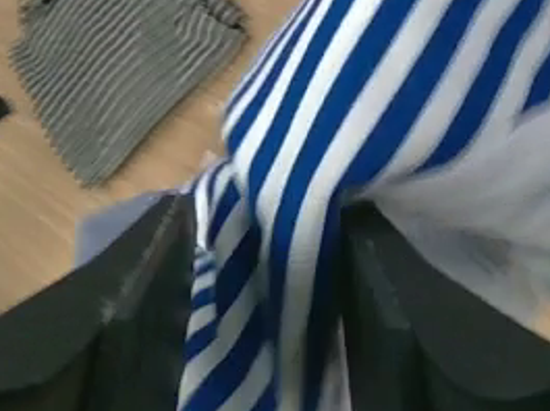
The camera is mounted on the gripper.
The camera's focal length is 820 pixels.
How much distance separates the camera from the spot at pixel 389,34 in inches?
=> 5.3 in
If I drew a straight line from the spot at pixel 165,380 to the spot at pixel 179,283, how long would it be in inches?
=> 0.5 in
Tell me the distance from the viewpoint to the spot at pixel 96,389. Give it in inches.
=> 2.5 in
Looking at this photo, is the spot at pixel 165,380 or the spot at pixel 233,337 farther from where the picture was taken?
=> the spot at pixel 233,337
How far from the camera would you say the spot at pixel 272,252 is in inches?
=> 5.5 in
